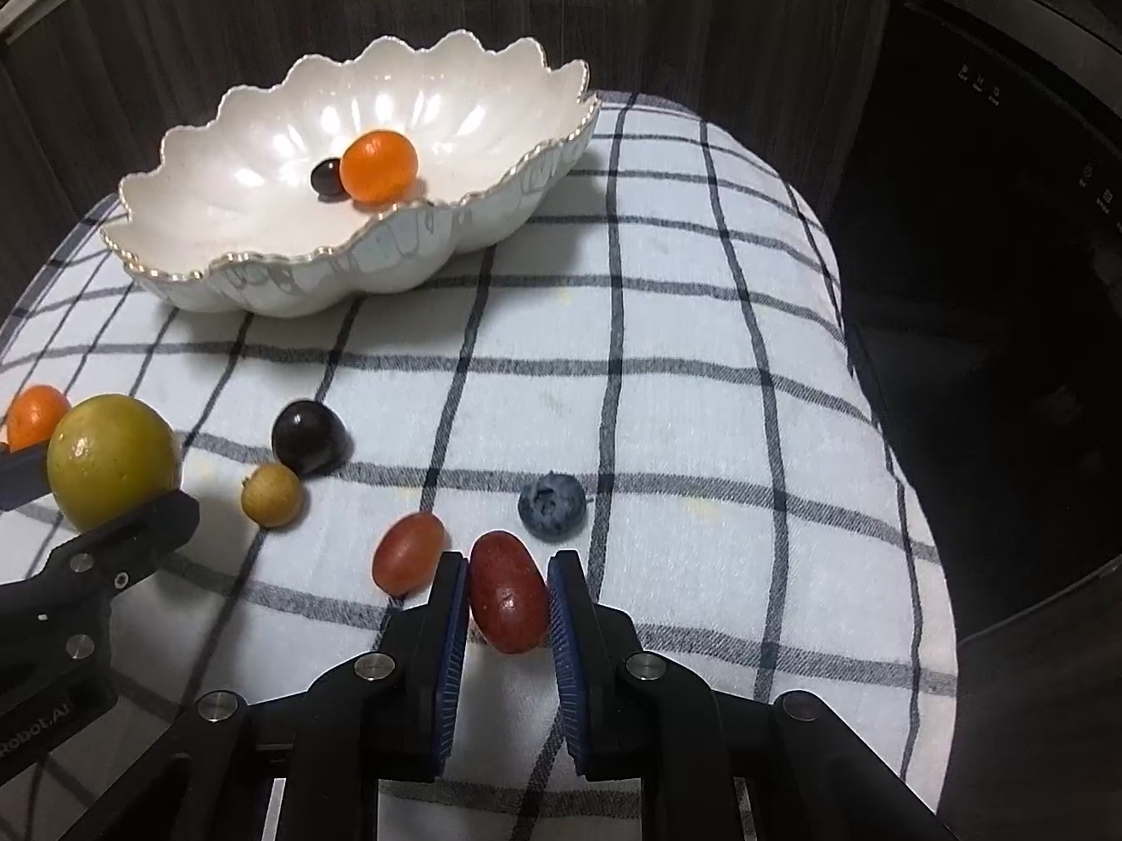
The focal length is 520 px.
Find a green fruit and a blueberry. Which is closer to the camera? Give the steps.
Green fruit: at (111, 452), depth ≈ 11.6 cm
Blueberry: at (550, 507), depth ≈ 15.8 cm
Depths: 11.6 < 15.8
Closer to the camera: green fruit
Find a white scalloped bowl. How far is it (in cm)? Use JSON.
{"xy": [229, 227], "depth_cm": 28.1}
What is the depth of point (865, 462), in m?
0.165
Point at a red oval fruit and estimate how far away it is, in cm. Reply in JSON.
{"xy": [507, 594], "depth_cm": 11.3}
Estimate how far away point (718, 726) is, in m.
0.062
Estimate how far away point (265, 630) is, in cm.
15.3
